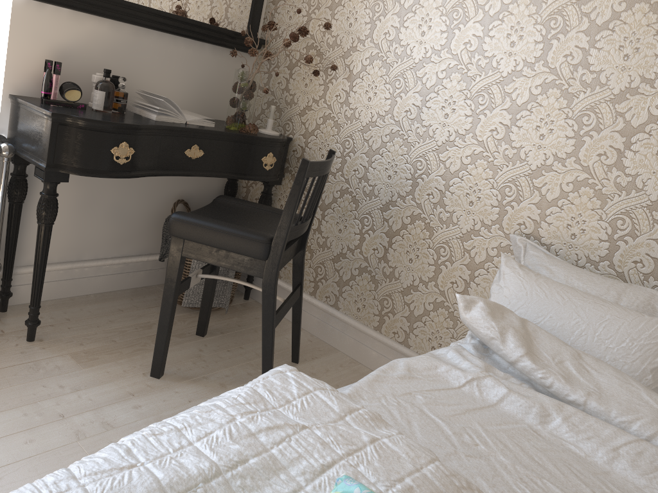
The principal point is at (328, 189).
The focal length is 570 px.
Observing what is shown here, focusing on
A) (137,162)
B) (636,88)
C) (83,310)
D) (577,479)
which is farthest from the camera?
(83,310)

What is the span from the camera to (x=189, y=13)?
2.46m

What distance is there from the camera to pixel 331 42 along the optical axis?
8.18ft

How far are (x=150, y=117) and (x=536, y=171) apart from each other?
1.44 m

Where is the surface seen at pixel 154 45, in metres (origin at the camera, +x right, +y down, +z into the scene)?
(-0.73, -0.61, 2.38)

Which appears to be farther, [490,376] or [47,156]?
[47,156]

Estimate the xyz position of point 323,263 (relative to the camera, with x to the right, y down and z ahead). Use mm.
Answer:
(-24, 329, 2519)

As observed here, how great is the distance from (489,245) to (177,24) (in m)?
1.55

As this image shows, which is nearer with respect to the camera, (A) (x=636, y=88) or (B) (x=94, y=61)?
(A) (x=636, y=88)

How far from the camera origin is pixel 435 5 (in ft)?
7.09

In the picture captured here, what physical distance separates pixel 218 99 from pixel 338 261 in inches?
38.1

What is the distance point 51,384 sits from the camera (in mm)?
1781

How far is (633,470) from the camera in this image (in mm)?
1078

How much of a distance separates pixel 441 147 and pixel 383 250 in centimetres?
48

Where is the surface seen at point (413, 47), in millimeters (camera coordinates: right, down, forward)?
(331, -556, 2222)

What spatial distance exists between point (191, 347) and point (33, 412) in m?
0.65

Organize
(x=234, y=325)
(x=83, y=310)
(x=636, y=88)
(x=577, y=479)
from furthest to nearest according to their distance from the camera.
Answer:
(x=234, y=325) → (x=83, y=310) → (x=636, y=88) → (x=577, y=479)

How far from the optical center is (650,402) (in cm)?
124

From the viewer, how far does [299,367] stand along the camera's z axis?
2224mm

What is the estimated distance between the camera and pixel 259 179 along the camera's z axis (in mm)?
2450

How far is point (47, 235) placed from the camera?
6.32ft

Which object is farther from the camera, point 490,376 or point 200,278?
point 200,278

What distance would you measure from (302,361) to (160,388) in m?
0.60
